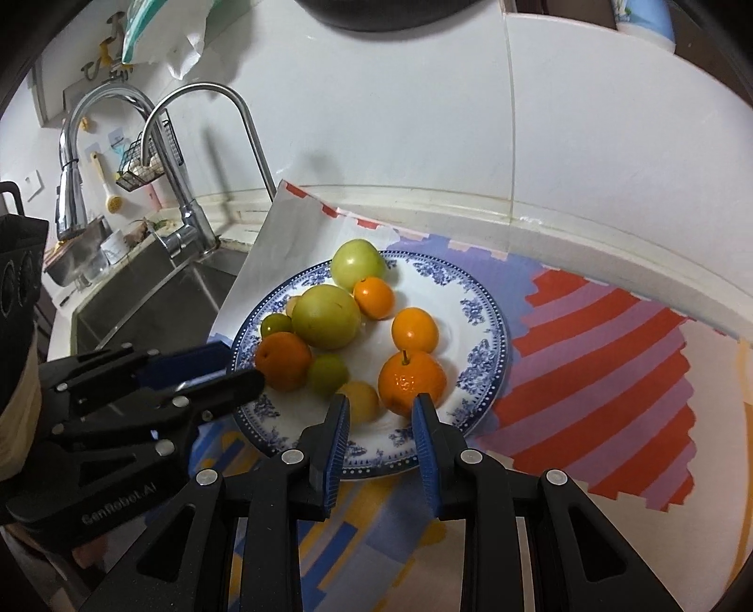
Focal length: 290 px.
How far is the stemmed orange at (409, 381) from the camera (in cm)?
16.8
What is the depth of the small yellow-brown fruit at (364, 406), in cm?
17.4
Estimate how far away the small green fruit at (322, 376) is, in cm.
19.8
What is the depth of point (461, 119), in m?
0.206
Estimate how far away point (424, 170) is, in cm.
26.5
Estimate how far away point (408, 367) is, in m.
0.160
